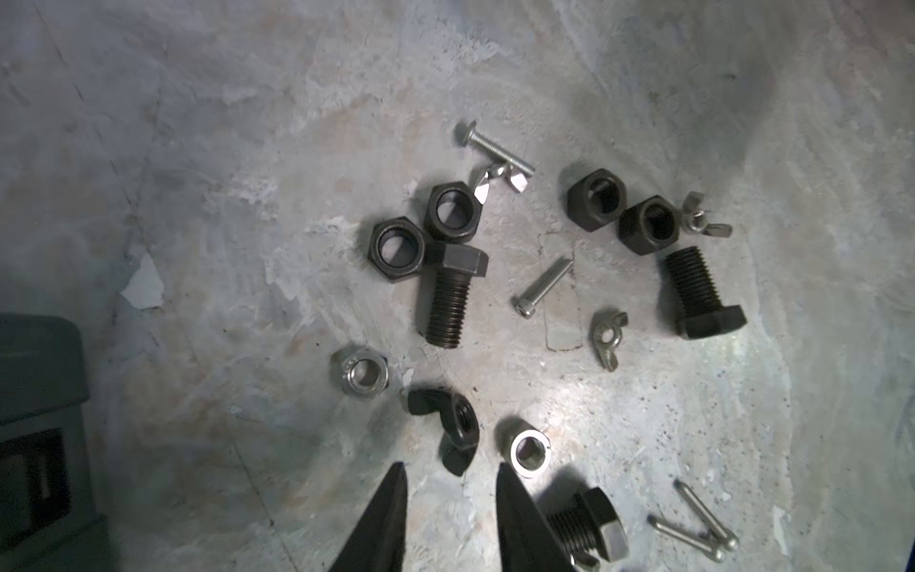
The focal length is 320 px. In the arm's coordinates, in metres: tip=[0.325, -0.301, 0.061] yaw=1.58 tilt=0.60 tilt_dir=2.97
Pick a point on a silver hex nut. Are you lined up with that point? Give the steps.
Silver hex nut: pixel (530, 451)
Spot straight below the gripper: (443, 433)
Offset right in the image ≈ 0.042 m
Offset up in the image ≈ -0.013 m
Image right, in the arm's axes = (cos(yaw), sin(yaw)) = (cos(1.58), sin(1.58)) = (-0.009, 1.000)
Image up, in the arm's axes = (-sin(yaw), cos(yaw)) = (-1.000, -0.009)
Move = offset right * image right + offset up * image up = 0.042 * (-0.009, 1.000) + (-0.013) * (-1.000, -0.009) = (0.013, 0.042) m
Goal = tip + move = (0.325, -0.301) + (0.013, 0.042) = (0.338, -0.259) m
Distance to move = sqrt(0.013^2 + 0.042^2) = 0.044 m
Lined up (within 0.02 m)? 0.044 >= 0.02, so no
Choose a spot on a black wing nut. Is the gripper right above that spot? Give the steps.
Black wing nut: pixel (461, 420)
Spot straight below the gripper: (443, 433)
Offset right in the image ≈ 0.007 m
Offset up in the image ≈ 0.004 m
Image right, in the arm's axes = (cos(yaw), sin(yaw)) = (cos(1.58), sin(1.58)) = (-0.009, 1.000)
Image up, in the arm's axes = (-sin(yaw), cos(yaw)) = (-1.000, -0.009)
Move = offset right * image right + offset up * image up = 0.007 * (-0.009, 1.000) + 0.004 * (-1.000, -0.009) = (-0.004, 0.007) m
Goal = tip + move = (0.325, -0.301) + (-0.004, 0.007) = (0.321, -0.294) m
Distance to move = sqrt((-0.004)^2 + 0.007^2) = 0.008 m
Lined up (within 0.02 m)? 0.008 < 0.02, so yes
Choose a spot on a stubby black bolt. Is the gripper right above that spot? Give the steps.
Stubby black bolt: pixel (449, 296)
Spot straight below the gripper: (443, 433)
Offset right in the image ≈ 0.001 m
Offset up in the image ≈ 0.052 m
Image right, in the arm's axes = (cos(yaw), sin(yaw)) = (cos(1.58), sin(1.58)) = (-0.009, 1.000)
Image up, in the arm's axes = (-sin(yaw), cos(yaw)) = (-1.000, -0.009)
Move = offset right * image right + offset up * image up = 0.001 * (-0.009, 1.000) + 0.052 * (-1.000, -0.009) = (-0.052, 0.001) m
Goal = tip + move = (0.325, -0.301) + (-0.052, 0.001) = (0.273, -0.300) m
Distance to move = sqrt((-0.052)^2 + 0.001^2) = 0.052 m
Lined up (within 0.02 m)? 0.052 >= 0.02, so no
